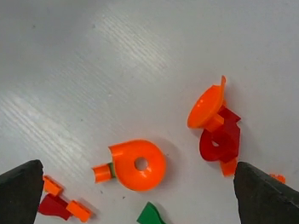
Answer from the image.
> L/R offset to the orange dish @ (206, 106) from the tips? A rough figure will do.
Right 2in.
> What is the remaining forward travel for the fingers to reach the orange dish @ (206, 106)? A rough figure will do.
Roughly 5in.
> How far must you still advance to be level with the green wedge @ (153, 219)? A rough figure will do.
Roughly 2in.
